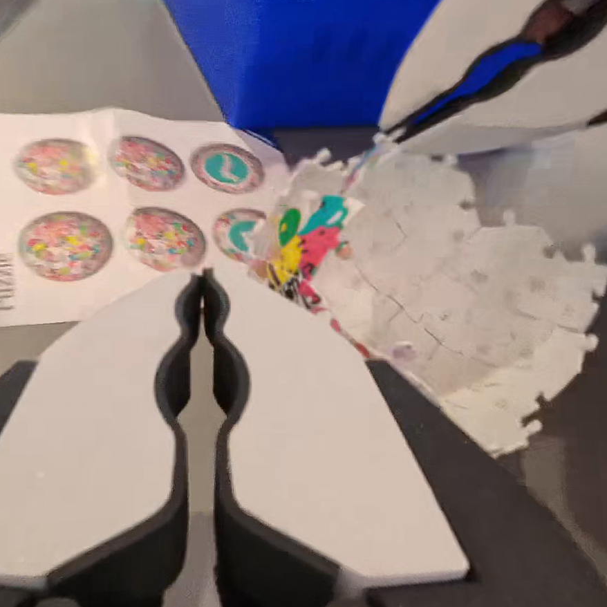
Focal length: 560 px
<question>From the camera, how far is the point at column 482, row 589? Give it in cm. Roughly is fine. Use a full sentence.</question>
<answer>The camera sees the point at column 482, row 589 at a depth of 7 centimetres.</answer>
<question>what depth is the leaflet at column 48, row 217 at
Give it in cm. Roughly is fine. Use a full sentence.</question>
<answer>The camera is separated from the leaflet at column 48, row 217 by 27 centimetres.</answer>
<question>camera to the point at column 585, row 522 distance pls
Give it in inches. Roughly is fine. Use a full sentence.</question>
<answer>The point at column 585, row 522 is at a depth of 11 inches.</answer>
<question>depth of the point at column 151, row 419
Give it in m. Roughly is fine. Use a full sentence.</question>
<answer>The depth of the point at column 151, row 419 is 0.08 metres.</answer>
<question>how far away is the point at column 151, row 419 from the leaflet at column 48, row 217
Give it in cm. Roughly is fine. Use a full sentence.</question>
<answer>The actual distance between the leaflet at column 48, row 217 and the point at column 151, row 419 is close to 23 centimetres.</answer>
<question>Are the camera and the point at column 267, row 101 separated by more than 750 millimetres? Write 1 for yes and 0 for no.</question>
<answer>0</answer>
